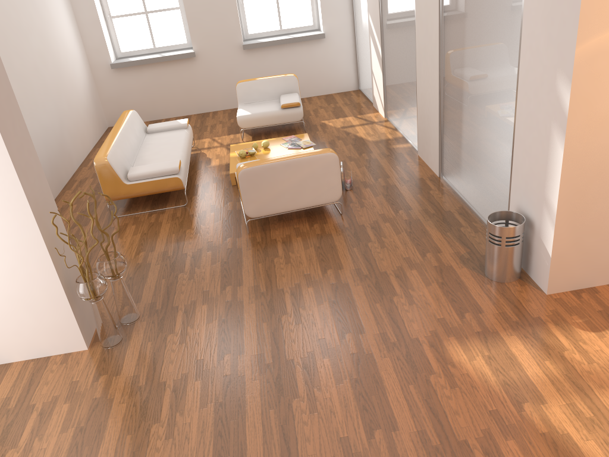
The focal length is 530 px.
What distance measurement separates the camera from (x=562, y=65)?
9.72 feet

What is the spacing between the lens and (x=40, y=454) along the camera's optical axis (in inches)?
113

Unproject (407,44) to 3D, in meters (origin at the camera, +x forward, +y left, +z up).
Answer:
(5.86, -1.15, 2.05)

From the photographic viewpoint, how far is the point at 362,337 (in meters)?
3.41

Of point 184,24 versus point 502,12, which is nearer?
point 502,12

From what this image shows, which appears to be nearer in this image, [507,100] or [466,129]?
[507,100]

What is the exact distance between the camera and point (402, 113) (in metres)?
6.55

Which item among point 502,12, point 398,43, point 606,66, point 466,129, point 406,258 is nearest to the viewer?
point 606,66

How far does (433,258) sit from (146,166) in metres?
3.17

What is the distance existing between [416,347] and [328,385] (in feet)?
2.01

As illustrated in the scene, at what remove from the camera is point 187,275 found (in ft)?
14.3

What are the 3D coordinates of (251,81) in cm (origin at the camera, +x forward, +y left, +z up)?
(761, 77, 212)

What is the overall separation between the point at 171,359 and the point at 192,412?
52 cm

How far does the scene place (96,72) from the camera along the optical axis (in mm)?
8432

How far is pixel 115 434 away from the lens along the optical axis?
2.94 meters

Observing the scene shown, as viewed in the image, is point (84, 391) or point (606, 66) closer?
point (606, 66)

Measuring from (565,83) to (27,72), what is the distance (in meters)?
5.64

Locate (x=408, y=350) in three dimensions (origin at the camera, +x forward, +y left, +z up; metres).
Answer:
(3.26, -0.64, -0.75)

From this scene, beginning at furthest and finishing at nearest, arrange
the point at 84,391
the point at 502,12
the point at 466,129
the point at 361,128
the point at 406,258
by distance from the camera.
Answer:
the point at 361,128 > the point at 466,129 > the point at 406,258 > the point at 502,12 > the point at 84,391

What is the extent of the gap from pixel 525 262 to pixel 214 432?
8.01 feet

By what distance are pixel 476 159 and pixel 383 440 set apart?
104 inches

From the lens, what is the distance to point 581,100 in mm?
2958

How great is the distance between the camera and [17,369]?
3548mm
